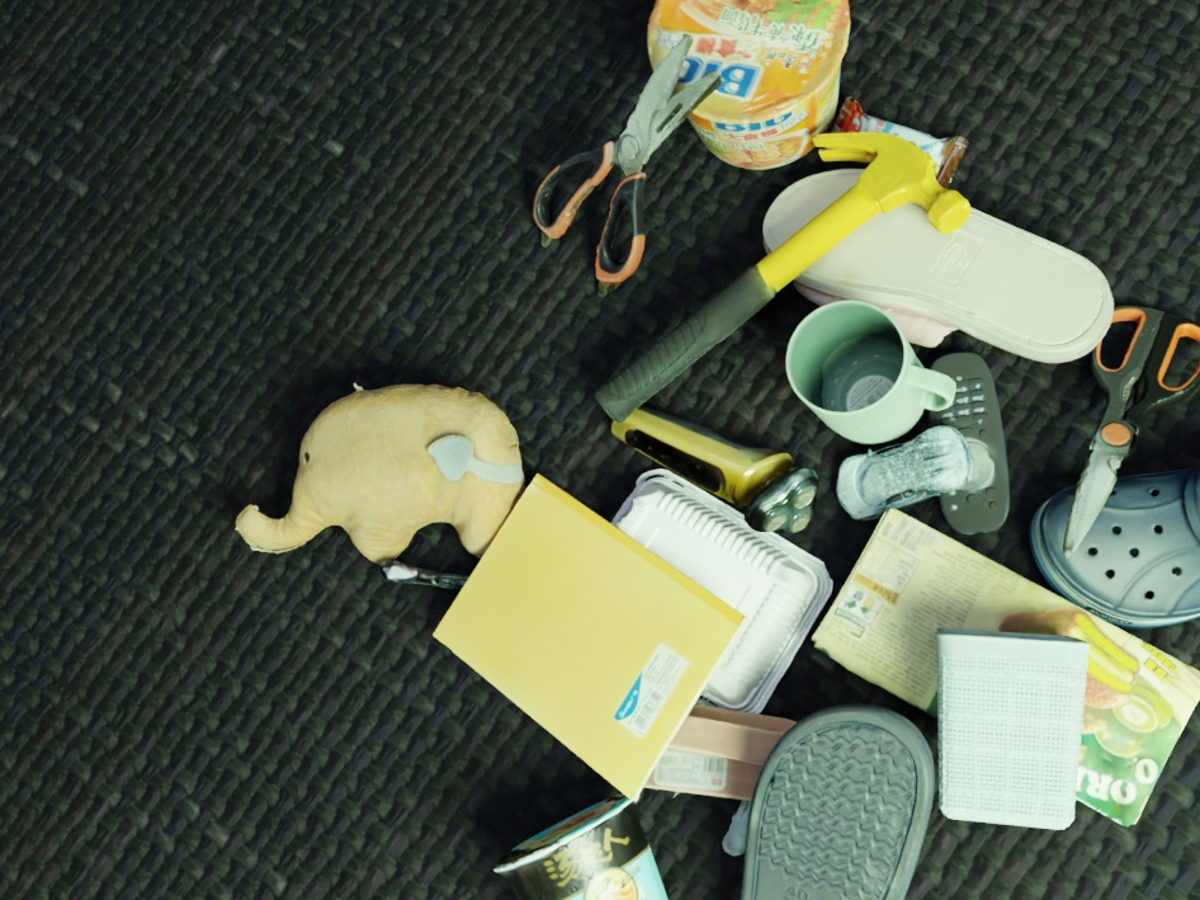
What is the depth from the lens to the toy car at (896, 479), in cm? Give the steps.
Opposite edges: (836, 495), (971, 451)
Physical size across the view: about 10.3 cm
Apparent size = sqrt((971 - 836)^2 + (495 - 451)^2) = 142 px
Focal length: about 1160 px
Distance from the camera = focal length * physical size / apparent size = 1160 * 10.3 / 142 = 84.1 cm
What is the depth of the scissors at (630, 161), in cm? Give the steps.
Opposite edges: (716, 72), (546, 244)
Physical size across the view: about 18.3 cm
Apparent size = sqrt((716 - 546)^2 + (244 - 72)^2) = 242 px
Distance from the camera = focal length * physical size / apparent size = 1160 * 18.3 / 242 = 87.7 cm
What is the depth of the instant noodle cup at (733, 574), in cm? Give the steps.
Opposite edges: (613, 520), (807, 637)
Physical size across the view: about 16.6 cm
Apparent size = sqrt((807 - 613)^2 + (637 - 520)^2) = 227 px
Distance from the camera = focal length * physical size / apparent size = 1160 * 16.6 / 227 = 84.8 cm
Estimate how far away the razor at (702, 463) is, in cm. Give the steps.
Opposite edges: (636, 410), (810, 524)
Physical size across the view: about 15.6 cm
Apparent size = sqrt((810 - 636)^2 + (524 - 410)^2) = 208 px
Distance from the camera = focal length * physical size / apparent size = 1160 * 15.6 / 208 = 87.0 cm
